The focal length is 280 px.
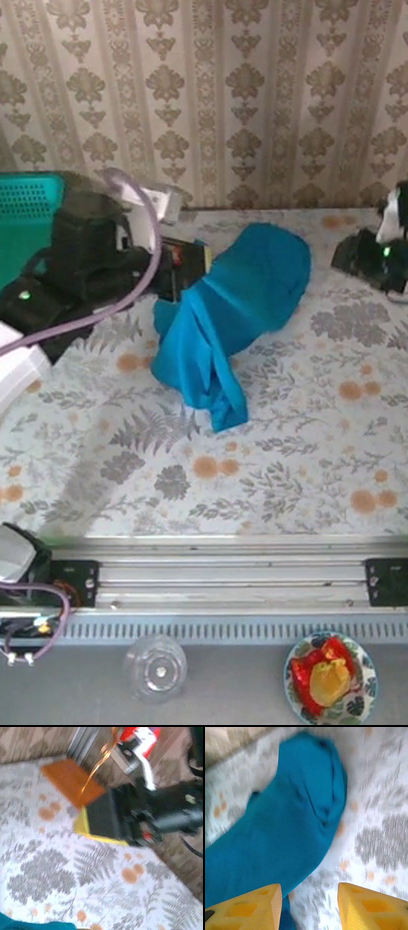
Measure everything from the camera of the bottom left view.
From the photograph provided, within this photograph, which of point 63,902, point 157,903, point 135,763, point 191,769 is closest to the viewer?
point 191,769

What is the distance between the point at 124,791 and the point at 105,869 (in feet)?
1.097

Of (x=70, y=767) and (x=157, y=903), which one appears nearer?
(x=157, y=903)

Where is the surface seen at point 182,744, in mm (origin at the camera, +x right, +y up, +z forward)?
(188, 199, 702)

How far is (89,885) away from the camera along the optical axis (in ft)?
1.896

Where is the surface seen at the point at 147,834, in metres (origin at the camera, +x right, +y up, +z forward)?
(0.050, -0.007, 0.320)

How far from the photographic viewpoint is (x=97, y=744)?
33.09 inches

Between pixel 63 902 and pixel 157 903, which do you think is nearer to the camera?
pixel 63 902

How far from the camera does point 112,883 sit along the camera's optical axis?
61.4cm

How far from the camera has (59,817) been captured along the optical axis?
0.665 m

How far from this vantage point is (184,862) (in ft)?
2.558

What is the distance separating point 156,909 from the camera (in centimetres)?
63.2

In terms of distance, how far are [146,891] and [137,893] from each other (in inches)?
1.16

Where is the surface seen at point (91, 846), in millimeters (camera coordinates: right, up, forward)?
(-25, -41, 658)

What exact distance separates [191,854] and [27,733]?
51.5cm

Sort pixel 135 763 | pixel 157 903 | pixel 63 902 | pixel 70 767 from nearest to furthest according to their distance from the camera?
pixel 135 763 → pixel 63 902 → pixel 157 903 → pixel 70 767

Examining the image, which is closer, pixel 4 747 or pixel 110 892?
pixel 110 892

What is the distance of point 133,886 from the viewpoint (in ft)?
2.100

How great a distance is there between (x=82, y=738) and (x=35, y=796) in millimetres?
269

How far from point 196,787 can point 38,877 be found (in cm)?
33.7

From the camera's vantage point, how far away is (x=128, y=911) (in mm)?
587

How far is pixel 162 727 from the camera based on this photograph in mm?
720

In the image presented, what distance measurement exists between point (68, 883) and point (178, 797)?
1.043ft
